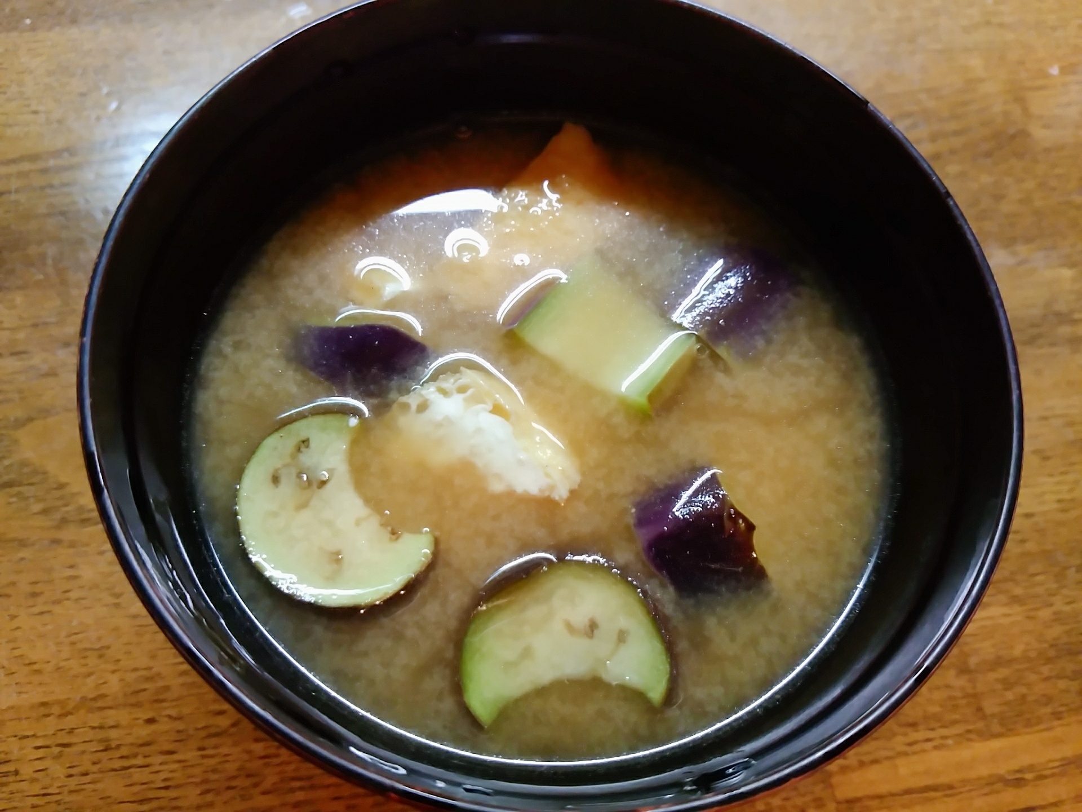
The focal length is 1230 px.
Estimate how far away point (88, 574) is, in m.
0.17
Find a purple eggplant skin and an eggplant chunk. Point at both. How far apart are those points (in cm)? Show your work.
Purple eggplant skin: pixel (359, 355), depth ≈ 17.0 cm
Eggplant chunk: pixel (562, 639), depth ≈ 15.9 cm
Difference in the image plane ≈ 4.6 cm
Depth difference = 17.0 − 15.9 = 1.1 cm
Straight-line distance = √(difference in the image plane² + depth difference²) = √(4.6² + 1.1²) = 4.7 cm
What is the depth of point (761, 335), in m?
0.18
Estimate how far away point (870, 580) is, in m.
0.17
